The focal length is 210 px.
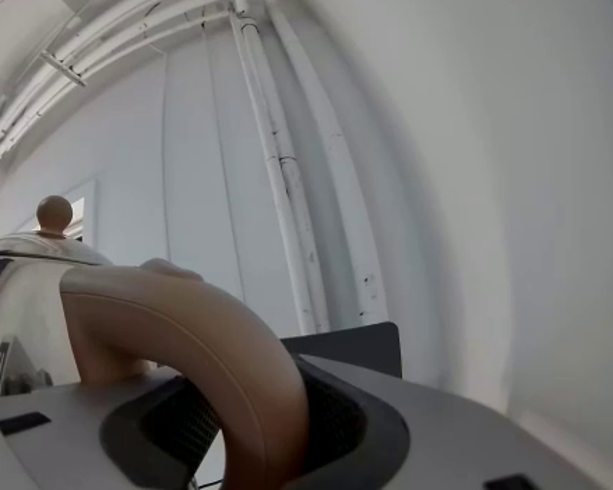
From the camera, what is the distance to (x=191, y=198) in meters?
0.787

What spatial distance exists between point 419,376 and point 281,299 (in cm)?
60.2

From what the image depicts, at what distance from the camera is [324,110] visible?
2.469ft

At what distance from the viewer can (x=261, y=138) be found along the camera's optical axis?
725 mm

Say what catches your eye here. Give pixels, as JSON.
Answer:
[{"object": "handle", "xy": [224, 353]}]

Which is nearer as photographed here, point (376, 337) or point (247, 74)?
point (376, 337)

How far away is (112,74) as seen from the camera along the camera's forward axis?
36.62 inches

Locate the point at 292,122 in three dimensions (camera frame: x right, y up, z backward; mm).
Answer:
(-44, 523, -830)

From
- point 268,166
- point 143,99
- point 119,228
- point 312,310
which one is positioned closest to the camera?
point 312,310

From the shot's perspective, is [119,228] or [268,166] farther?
[119,228]

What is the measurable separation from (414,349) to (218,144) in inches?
44.73

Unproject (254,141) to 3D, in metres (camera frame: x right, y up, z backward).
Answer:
(-0.204, 0.438, -0.819)

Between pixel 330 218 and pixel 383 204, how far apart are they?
0.690 feet

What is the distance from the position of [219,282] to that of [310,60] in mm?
1154

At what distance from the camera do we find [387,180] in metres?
0.801

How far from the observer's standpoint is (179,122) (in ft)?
2.759

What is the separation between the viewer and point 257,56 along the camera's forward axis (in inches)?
32.08

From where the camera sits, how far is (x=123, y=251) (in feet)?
2.464
